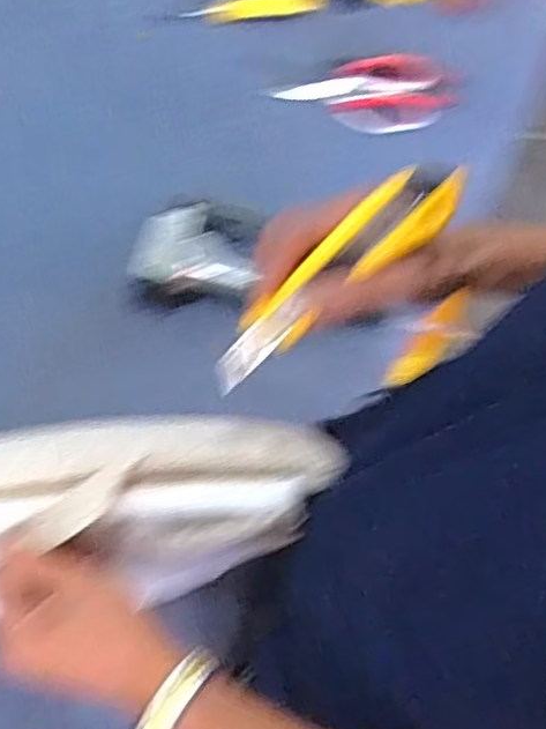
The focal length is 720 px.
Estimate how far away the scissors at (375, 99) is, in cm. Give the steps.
Edge pixels: (270, 94), (457, 94)
Physical size parallel to the image plane ≈ 22.3 cm
Apparent size = 457 - 270 = 187 px
Depth = focal length * physical size / apparent size = 720 * 22.3 / 187 = 85.9 cm
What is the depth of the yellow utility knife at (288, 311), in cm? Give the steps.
Edge pixels: (239, 322), (459, 321)
Physical size parallel to the image plane ≈ 12.6 cm
Apparent size = sqrt((459 - 239)^2 + (322 - 321)^2) = 220 px
Depth = focal length * physical size / apparent size = 720 * 12.6 / 220 = 41.2 cm
